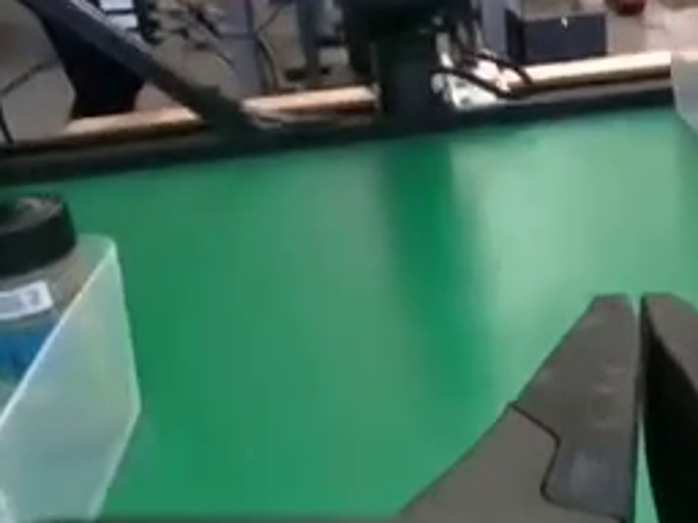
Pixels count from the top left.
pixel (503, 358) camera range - 0.42 m
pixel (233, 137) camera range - 0.78 m
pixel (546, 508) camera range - 0.06 m
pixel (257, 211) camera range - 0.63 m
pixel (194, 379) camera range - 0.45 m
